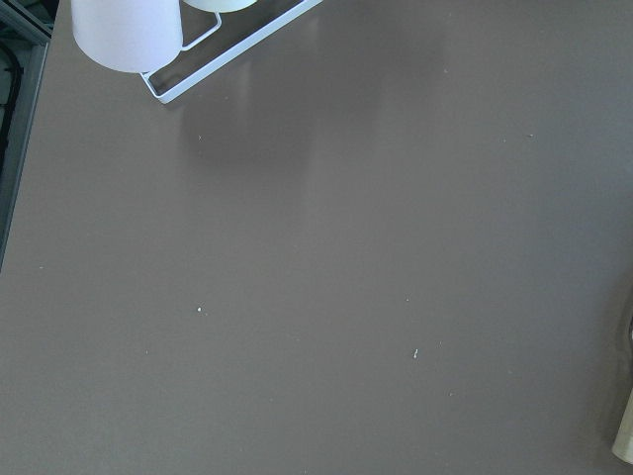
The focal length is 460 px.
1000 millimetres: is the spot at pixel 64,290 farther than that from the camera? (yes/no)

no

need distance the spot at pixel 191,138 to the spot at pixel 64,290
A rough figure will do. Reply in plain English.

The spot at pixel 64,290 lies at a distance from the spot at pixel 191,138 of about 177 millimetres.

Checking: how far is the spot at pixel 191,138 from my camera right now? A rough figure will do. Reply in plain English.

Relative to the camera, the spot at pixel 191,138 sits at a depth of 414 millimetres.

